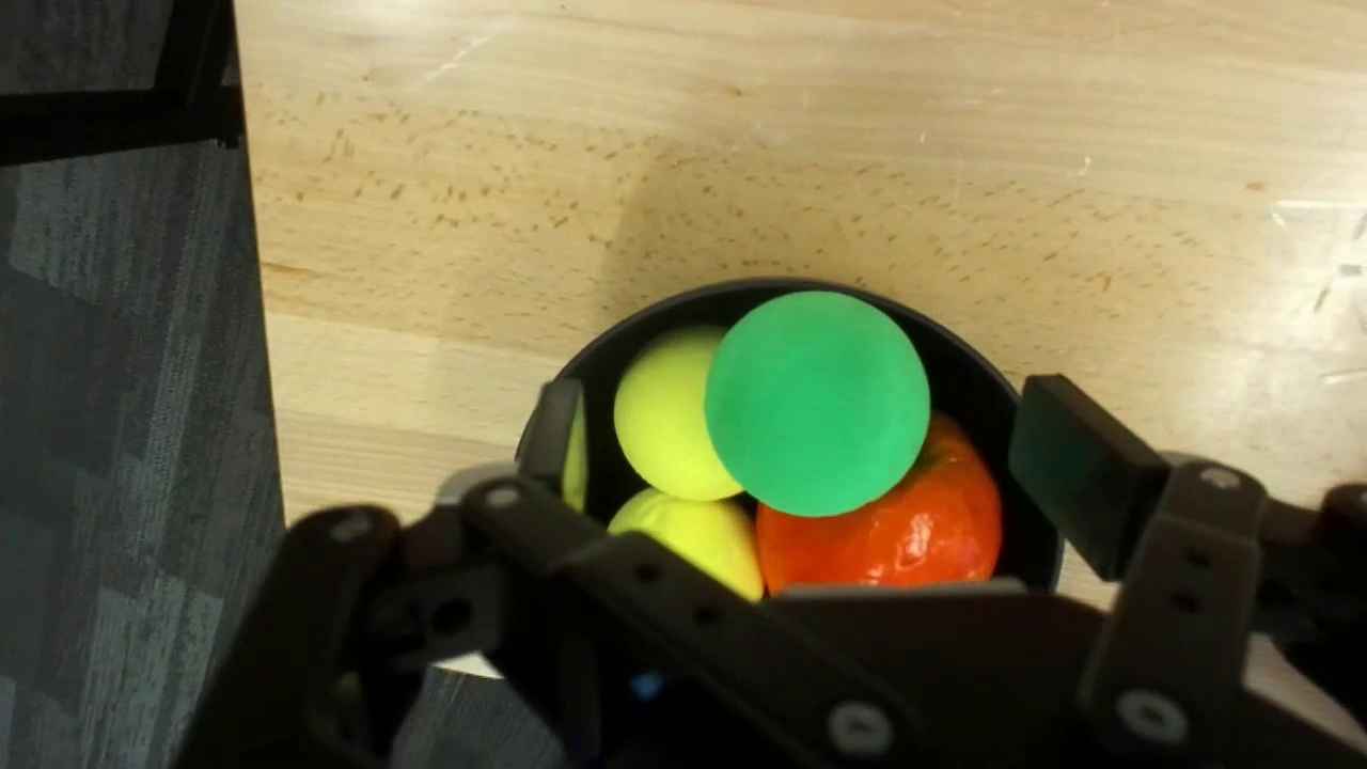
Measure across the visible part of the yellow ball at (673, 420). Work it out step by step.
True span ≈ 5.0 cm
Edge pixels: (664, 336), (682, 497)
Span in pixels = sqrt((682 - 664)^2 + (497 - 336)^2) = 162 px
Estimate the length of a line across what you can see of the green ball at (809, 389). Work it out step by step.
True span ≈ 5.7 cm
Edge pixels: (766, 302), (866, 502)
Span in pixels = sqrt((866 - 766)^2 + (502 - 302)^2) = 224 px
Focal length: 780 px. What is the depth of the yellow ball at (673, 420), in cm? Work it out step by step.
Distance = focal length * true span / span in pixels = 780 * 5.0 / 162 = 24.1 cm
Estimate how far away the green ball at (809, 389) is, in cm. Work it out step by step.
Distance = focal length * true span / span in pixels = 780 * 5.7 / 224 = 19.8 cm
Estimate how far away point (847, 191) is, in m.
0.269
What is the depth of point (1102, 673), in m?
0.073
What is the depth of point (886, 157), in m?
0.264
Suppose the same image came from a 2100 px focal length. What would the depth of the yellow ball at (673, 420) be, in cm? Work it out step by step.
Distance = focal length * true span / span in pixels = 2100 * 5.0 / 162 = 64.8 cm
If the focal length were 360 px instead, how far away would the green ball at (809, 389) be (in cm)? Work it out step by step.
Distance = focal length * true span / span in pixels = 360 * 5.7 / 224 = 9.2 cm
